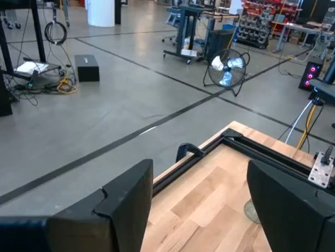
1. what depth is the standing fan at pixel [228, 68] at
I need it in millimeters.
3409
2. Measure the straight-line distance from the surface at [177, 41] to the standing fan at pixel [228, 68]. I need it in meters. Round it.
1.23
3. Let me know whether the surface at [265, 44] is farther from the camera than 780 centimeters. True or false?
false
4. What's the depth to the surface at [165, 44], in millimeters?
5145
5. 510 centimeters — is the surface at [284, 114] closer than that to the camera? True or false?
true
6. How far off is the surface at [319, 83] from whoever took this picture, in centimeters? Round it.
104
